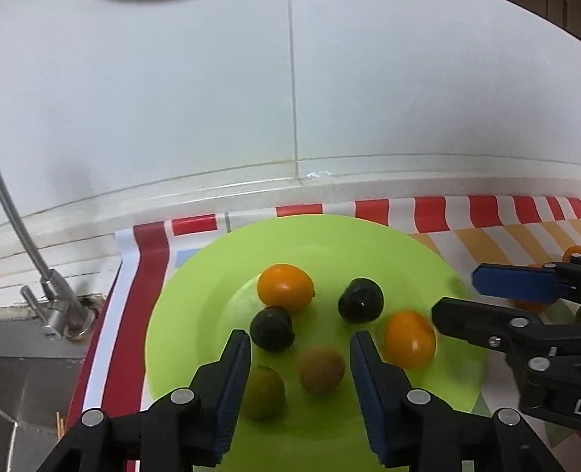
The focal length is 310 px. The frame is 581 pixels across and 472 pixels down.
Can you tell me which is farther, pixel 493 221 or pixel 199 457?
pixel 493 221

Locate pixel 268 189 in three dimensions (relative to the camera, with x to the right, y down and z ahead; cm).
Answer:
(-2.0, -4.1, 27.2)

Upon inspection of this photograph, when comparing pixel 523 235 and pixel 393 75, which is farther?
pixel 523 235

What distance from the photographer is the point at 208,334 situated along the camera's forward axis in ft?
0.628

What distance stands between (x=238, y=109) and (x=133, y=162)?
105 millimetres

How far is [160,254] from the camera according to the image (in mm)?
271

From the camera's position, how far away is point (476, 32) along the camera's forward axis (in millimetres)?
207

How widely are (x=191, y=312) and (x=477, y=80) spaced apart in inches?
12.99

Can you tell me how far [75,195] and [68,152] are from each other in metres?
0.046

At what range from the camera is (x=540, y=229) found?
28.1 centimetres

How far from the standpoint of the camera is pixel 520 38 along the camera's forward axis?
0.207 m

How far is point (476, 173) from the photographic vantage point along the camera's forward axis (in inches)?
11.61

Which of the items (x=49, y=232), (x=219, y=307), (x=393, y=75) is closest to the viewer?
(x=219, y=307)

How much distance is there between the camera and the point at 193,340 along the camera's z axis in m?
0.184

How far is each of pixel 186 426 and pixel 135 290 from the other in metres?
0.207

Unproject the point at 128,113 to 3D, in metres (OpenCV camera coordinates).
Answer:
(-0.136, -0.105, 0.222)

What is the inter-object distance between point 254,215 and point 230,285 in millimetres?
76

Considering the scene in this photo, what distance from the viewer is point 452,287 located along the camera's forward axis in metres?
0.199

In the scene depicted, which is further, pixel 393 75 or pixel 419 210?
pixel 419 210

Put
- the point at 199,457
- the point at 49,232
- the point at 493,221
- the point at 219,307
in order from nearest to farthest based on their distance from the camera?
the point at 199,457, the point at 219,307, the point at 49,232, the point at 493,221

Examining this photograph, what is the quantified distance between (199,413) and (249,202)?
22.0 cm

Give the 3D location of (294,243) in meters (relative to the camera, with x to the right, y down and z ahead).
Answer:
(0.003, 0.006, 0.253)

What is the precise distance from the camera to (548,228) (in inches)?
11.12
